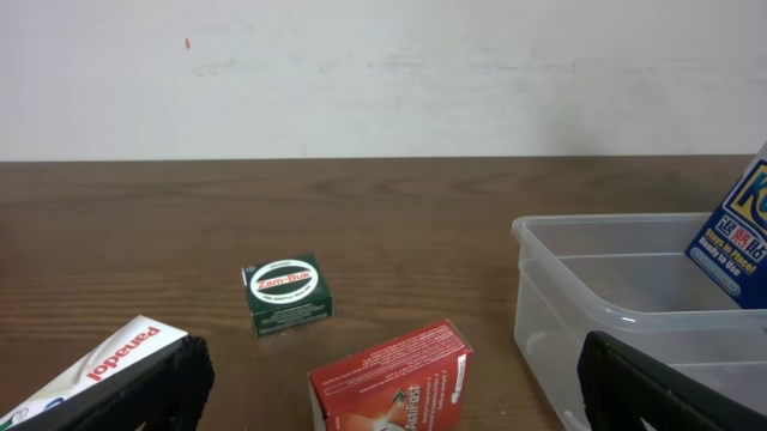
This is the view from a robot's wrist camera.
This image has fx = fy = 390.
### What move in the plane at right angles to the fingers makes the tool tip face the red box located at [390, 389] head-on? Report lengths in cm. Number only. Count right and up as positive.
(0.2, -9.2)

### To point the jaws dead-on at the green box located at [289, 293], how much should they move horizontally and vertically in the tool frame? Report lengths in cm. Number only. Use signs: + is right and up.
(-7.8, -12.2)

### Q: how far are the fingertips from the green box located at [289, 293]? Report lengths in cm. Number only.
23.3

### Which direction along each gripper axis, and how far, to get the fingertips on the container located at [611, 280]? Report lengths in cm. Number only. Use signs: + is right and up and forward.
(17.1, -10.1, 17.1)

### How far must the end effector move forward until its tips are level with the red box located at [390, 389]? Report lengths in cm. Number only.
6.6

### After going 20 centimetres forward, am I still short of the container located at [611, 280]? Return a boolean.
False

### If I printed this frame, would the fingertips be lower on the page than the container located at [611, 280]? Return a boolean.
True

